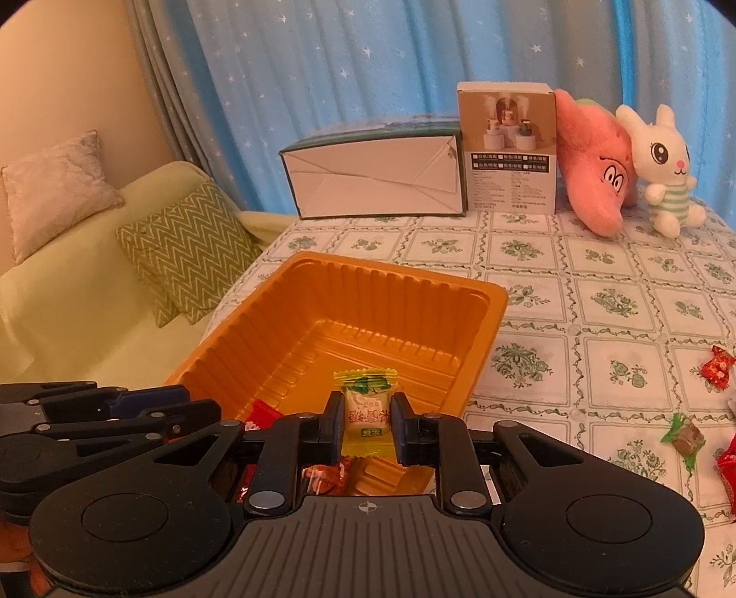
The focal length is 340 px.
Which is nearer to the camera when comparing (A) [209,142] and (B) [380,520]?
(B) [380,520]

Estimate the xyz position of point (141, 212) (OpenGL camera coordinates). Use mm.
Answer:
(-766, 359, -950)

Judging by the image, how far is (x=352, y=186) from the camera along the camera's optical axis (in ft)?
1.594

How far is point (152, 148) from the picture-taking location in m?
1.141

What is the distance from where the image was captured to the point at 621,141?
33.0 centimetres

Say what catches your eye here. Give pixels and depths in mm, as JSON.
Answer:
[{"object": "yellow candy", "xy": [366, 410], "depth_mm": 136}]

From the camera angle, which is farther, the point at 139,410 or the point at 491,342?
the point at 491,342

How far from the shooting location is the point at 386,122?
1.646 ft

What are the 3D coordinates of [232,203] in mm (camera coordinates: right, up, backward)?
(-534, 459, -1245)

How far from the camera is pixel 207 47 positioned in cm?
80.1

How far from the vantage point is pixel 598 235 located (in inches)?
14.56

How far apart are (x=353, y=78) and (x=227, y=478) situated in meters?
0.888

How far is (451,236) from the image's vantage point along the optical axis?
0.429 metres

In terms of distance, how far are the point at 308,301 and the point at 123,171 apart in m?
1.315

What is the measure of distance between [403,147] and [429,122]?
9.1 cm

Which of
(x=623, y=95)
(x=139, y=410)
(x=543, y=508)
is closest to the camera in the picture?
(x=543, y=508)

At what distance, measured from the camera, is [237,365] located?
0.286 m

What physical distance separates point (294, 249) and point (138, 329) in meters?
0.887
